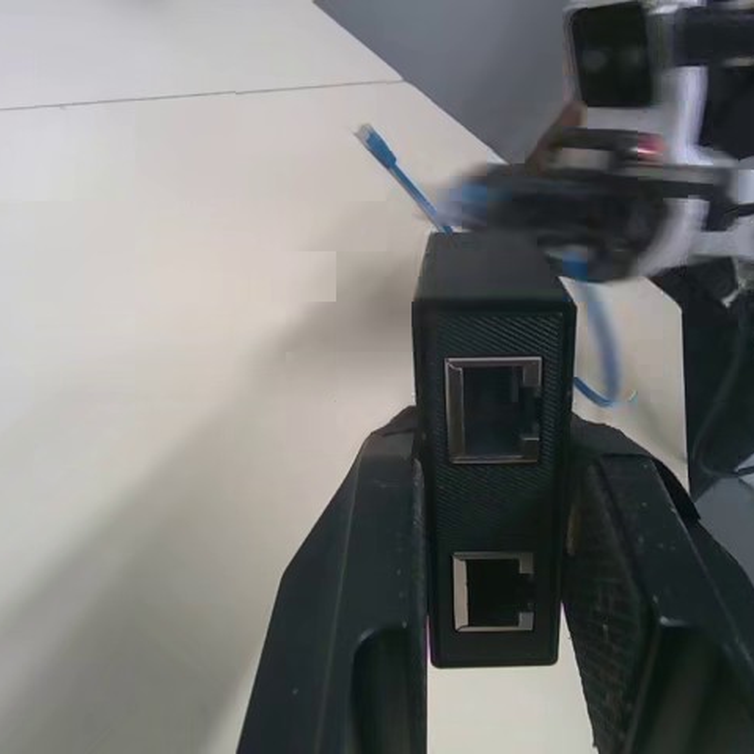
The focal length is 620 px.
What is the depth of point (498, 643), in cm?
8.7
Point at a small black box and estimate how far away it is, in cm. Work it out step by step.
Location: (494, 314)
Edges: (423, 450), (566, 450)
Size in pixels = 566 − 423 = 143 px
Actual size ≈ 1.8 cm
Distance from the camera = focal length × actual size / size in pixels = 620 × 1.8 / 143 = 7.8 cm
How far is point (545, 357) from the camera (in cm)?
7.7
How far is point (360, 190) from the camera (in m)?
0.431
